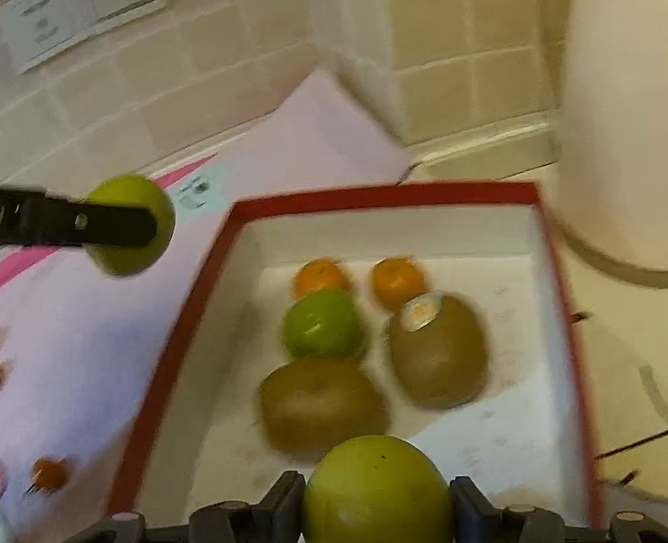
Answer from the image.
- From where this photo was taken, how far away is the pink mat near [64, 332] in meters?
- 0.410 m
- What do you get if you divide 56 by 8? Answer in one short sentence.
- Dividing 56 by 8 gives 7.
- More than 0.73 m between the camera and the spot at [275, 168]? True or false?
- false
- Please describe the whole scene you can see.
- A shallow white box with a red rim sits on a surface in front of a beige tiled wall, with several small fruits inside it. A yellow-green round fruit is between the black gripper fingers at the bottom, and another greenish round object is next to a black arm-like part on the left. A pale purplish sheet with a pink stripe lies beside the box.
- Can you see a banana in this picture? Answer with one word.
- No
- Estimate how far the red box near [561, 293] lies from the pink mat near [64, 332] in the physical scene. Report lengths in meters.
- 0.406 m
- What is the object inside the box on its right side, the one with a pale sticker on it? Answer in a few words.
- A brown kiwi fruit
